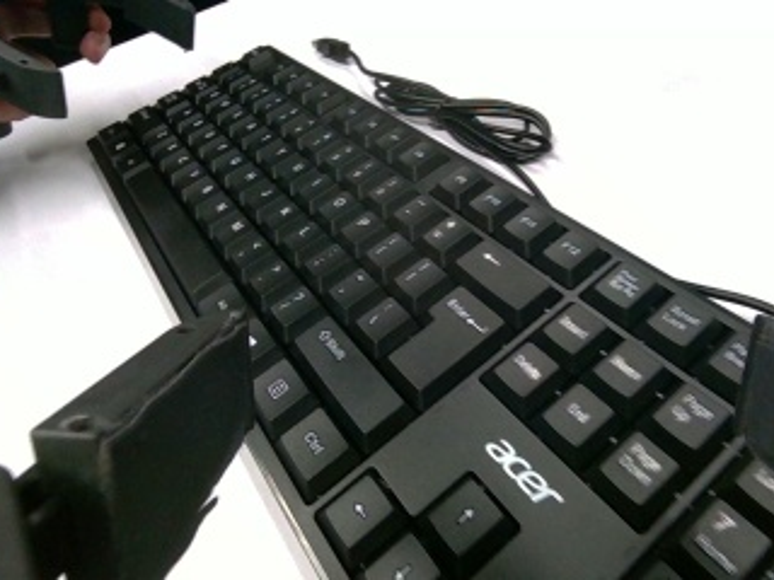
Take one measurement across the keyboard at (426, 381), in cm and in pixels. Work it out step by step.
Real size ≈ 13.1 cm
Opposite edges: (261, 469), (650, 264)
Size in the image = √((650 - 261)² + (469 - 264)²) = 440 px
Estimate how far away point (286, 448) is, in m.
0.147
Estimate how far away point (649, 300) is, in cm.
15.3
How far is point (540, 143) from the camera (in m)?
0.248
